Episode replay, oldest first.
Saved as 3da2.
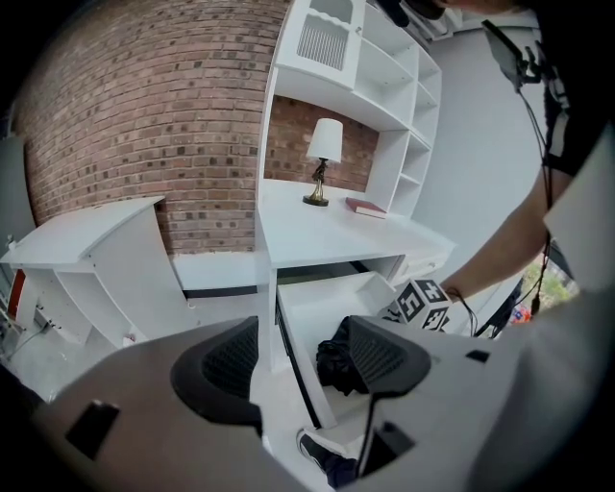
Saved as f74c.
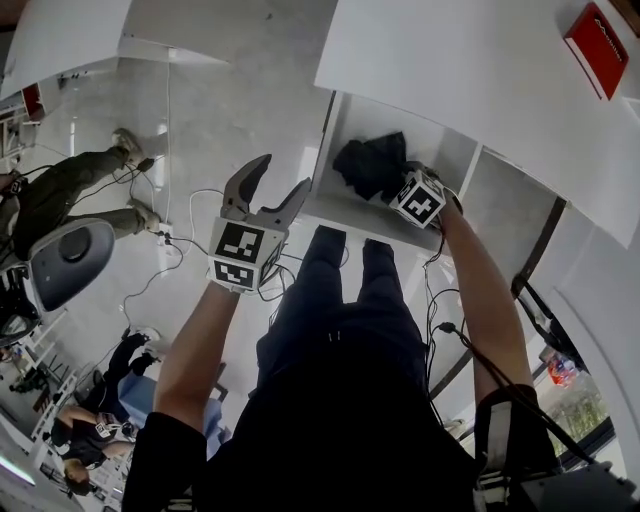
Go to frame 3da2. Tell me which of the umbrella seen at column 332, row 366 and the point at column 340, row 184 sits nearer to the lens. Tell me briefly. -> The umbrella seen at column 332, row 366 is closest.
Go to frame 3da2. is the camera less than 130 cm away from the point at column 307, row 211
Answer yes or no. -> Yes
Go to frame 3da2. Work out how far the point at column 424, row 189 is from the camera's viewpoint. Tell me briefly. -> 83.3 cm.
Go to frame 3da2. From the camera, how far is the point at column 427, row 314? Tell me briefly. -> That's 17.4 cm.
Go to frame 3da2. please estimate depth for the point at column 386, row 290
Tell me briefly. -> Its depth is about 42.0 cm.
